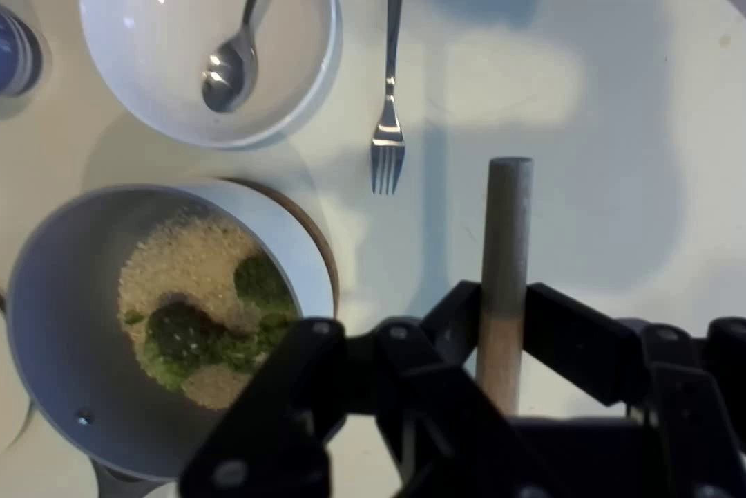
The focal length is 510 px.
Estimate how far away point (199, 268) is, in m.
0.412
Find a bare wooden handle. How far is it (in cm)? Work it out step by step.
Pixel: (508, 205)
Edge pixels: (482, 284), (526, 286)
Size in the image = sqrt((526 - 482)**2 + (286 - 284)**2) = 44 px
True size ~ 1.3 cm
Distance from the camera = focal length * true size / size in the image = 510 * 1.3 / 44 = 15.1 cm
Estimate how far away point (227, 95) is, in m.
0.382
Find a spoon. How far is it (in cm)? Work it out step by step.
Pixel: (231, 64)
Edge pixels: (213, 53), (256, 59)
Size in the image = sqrt((256 - 213)**2 + (59 - 53)**2) = 43 px
True size ~ 3.1 cm
Distance from the camera = focal length * true size / size in the image = 510 * 3.1 / 43 = 36.8 cm
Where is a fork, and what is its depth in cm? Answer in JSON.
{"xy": [388, 144], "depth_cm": 40.1}
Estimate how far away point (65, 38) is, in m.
0.407
